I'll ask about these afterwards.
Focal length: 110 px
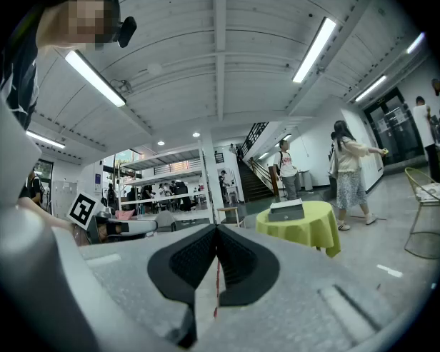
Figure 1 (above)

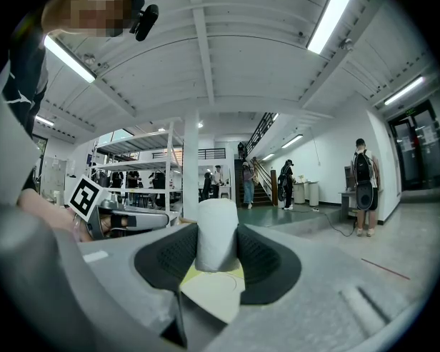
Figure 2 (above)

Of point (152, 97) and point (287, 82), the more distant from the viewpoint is point (152, 97).
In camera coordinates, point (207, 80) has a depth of 1.4 m.
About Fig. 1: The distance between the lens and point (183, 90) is 1.6 m.
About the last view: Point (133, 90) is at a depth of 1.4 m.
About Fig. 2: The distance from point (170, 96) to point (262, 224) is 3.2 m.
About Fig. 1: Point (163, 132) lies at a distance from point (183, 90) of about 1.3 m.
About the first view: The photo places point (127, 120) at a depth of 1.9 m.
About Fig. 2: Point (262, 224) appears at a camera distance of 1.9 m.
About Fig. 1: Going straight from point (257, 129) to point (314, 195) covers 4.0 m.
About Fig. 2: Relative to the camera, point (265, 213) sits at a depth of 2.7 m.
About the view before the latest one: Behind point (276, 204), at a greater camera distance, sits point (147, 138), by 1.7 m.
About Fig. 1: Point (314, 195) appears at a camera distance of 2.5 m.
